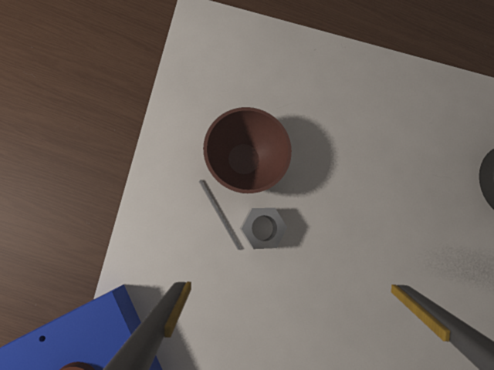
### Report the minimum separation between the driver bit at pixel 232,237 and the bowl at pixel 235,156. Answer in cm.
around 2.2 cm

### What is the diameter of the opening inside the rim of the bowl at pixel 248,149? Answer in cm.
around 7.5 cm

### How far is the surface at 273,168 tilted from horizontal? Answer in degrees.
around 59 degrees

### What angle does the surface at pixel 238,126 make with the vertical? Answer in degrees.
around 32 degrees

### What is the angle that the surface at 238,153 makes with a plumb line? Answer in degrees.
around 90 degrees

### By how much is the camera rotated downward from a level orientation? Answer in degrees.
around 80 degrees

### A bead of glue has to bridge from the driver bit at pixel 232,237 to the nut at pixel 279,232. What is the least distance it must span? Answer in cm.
around 0.8 cm

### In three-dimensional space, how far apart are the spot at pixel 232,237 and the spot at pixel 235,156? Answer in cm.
around 8.3 cm

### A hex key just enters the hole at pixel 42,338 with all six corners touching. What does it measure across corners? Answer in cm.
around 0.5 cm

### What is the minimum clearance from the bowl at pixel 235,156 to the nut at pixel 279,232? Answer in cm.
around 1.7 cm

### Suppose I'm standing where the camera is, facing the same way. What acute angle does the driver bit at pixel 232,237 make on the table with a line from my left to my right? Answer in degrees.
around 60 degrees

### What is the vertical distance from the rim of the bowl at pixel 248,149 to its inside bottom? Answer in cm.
around 3.8 cm

